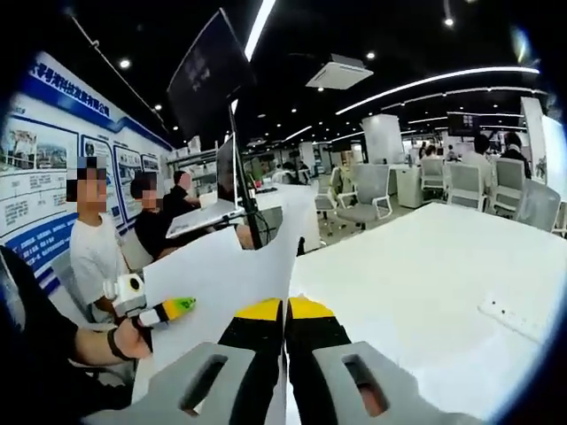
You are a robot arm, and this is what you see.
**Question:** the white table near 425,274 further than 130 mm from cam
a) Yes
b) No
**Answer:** a

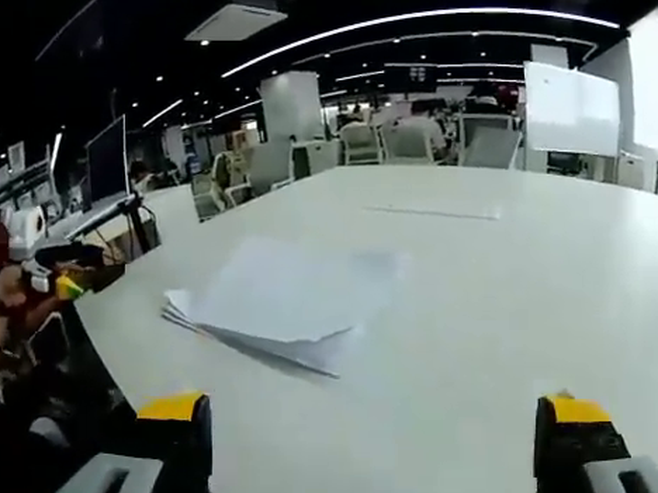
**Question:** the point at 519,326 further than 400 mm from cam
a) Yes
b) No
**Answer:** b

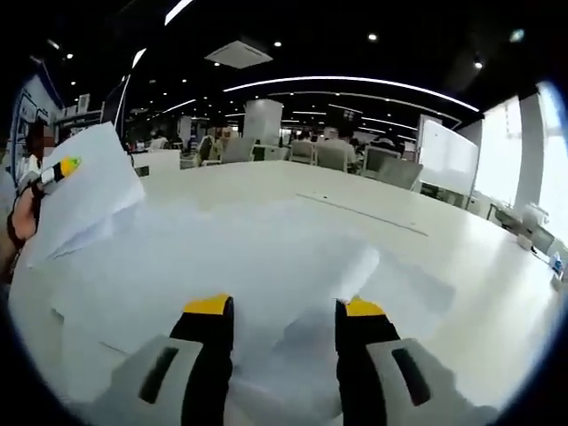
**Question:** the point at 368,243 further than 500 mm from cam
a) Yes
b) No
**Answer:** b

